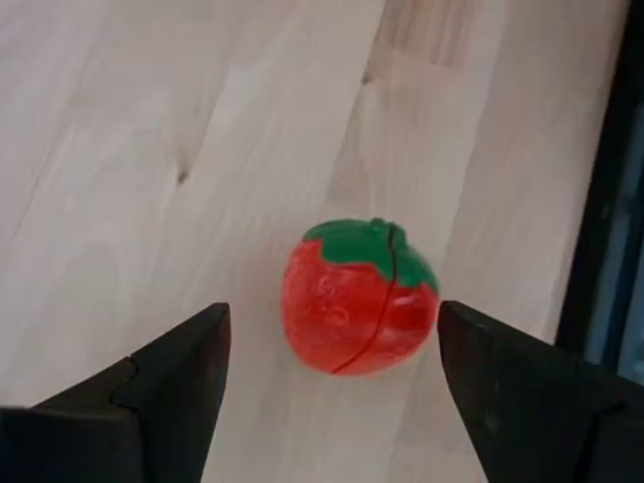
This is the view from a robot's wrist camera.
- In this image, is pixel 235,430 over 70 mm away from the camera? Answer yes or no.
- yes
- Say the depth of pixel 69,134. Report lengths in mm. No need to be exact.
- 141 mm
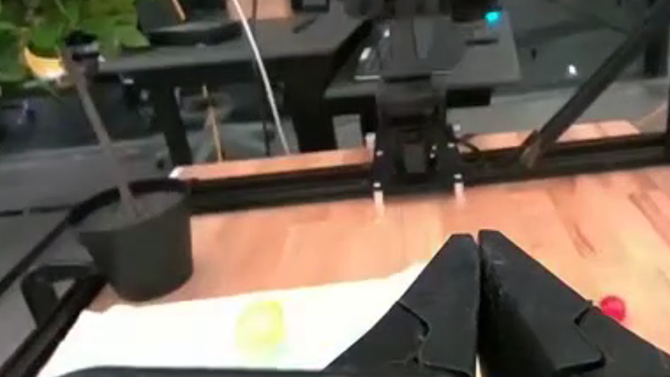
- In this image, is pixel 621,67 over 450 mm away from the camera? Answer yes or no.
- yes
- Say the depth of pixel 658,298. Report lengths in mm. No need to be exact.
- 489 mm
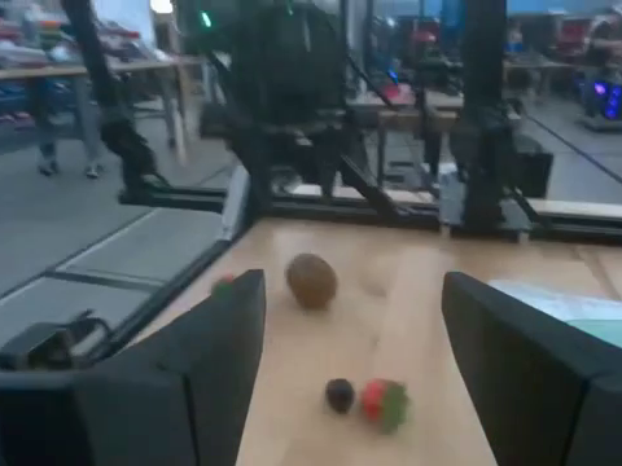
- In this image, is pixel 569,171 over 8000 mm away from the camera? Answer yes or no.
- no
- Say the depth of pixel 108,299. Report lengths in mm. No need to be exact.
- 1981 mm
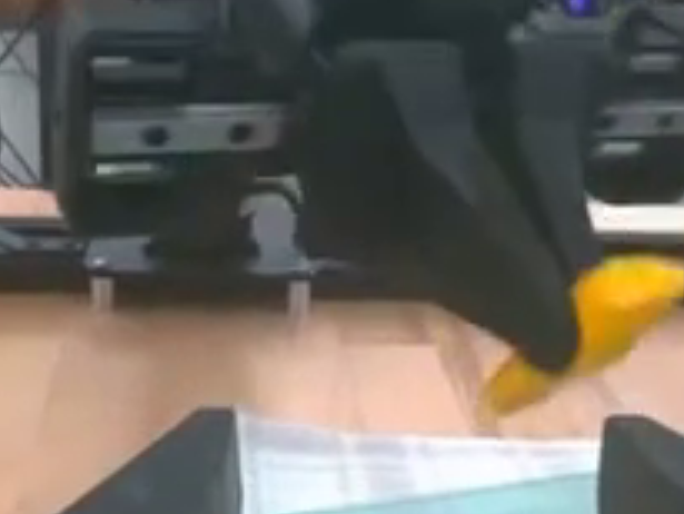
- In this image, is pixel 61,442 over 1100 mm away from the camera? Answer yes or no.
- no
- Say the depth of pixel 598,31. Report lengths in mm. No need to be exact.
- 286 mm
